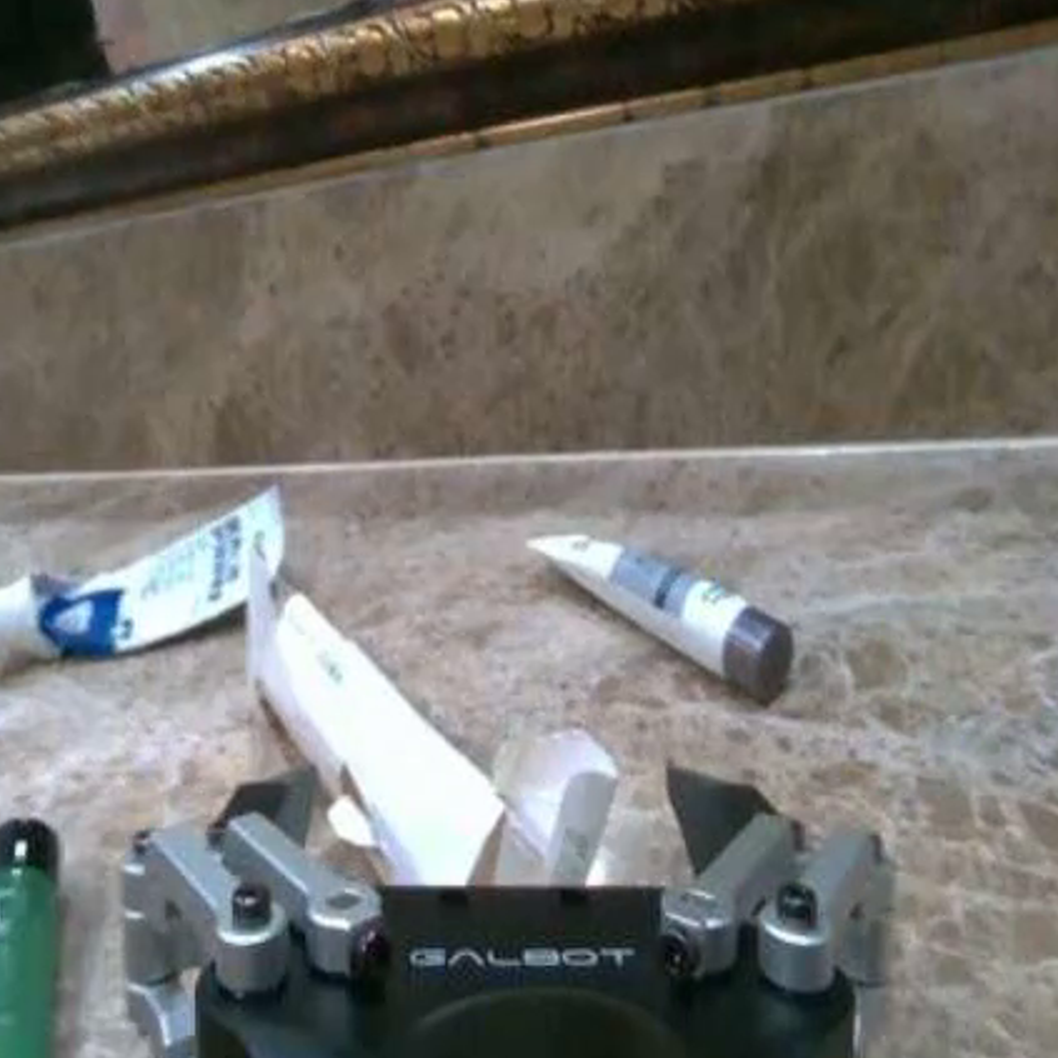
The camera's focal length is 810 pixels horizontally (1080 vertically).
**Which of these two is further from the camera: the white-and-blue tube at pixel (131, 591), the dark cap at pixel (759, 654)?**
The white-and-blue tube

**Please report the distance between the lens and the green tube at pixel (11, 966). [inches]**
9.1 in

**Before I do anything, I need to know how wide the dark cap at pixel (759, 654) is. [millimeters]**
23 mm

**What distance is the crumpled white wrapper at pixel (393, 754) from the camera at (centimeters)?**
24.5 cm

